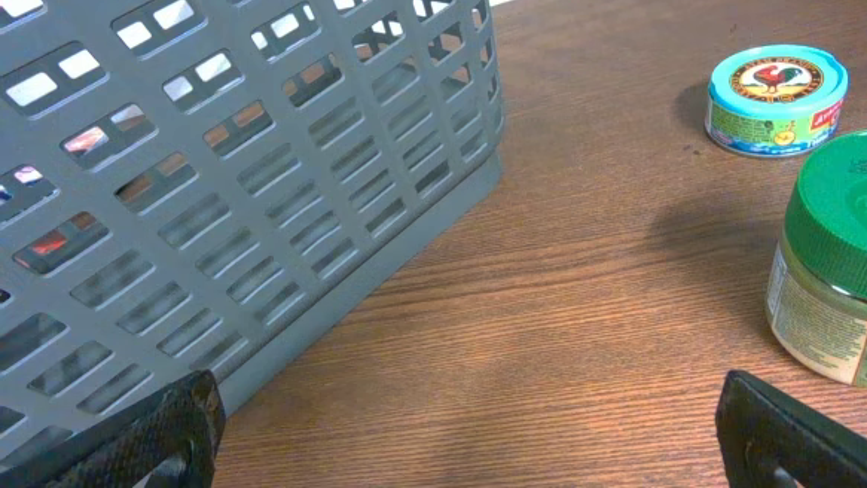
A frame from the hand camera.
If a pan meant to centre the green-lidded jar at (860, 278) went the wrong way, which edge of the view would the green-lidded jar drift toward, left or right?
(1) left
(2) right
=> 2
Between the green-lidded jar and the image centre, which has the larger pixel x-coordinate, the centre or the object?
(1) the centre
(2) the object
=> 2
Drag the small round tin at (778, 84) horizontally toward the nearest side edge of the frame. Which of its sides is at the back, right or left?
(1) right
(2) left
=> 2
